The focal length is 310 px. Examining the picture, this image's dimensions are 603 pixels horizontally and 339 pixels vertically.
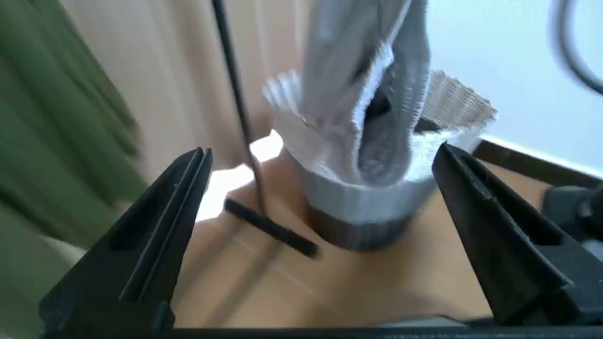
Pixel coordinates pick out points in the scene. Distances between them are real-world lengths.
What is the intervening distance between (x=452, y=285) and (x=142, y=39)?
3.115 feet

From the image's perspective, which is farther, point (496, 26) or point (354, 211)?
point (496, 26)

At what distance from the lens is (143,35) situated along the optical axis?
0.607 m

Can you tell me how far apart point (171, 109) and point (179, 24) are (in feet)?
0.623

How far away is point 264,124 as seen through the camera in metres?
1.023

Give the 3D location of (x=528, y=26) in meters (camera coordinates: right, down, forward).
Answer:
(0.670, -0.417, 0.900)

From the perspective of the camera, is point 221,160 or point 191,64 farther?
point 221,160

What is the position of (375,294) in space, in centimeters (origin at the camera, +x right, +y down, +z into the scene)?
(20.0, 33.2, 80.9)

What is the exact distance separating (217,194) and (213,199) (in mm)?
19

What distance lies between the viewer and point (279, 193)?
3.278 ft

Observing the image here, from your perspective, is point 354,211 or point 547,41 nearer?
point 354,211

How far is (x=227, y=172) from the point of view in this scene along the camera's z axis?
0.994 metres

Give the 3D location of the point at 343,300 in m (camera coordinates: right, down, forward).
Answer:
(0.113, 0.343, 0.796)

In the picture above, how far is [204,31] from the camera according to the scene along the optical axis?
2.346 ft

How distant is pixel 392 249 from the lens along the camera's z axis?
898 mm

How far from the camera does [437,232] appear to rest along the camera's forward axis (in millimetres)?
941

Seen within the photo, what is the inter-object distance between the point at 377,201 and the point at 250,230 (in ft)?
1.389

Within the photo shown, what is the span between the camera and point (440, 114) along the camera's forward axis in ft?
2.888

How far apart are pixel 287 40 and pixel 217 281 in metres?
0.728

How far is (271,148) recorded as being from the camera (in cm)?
108.6

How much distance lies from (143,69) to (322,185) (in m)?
0.442
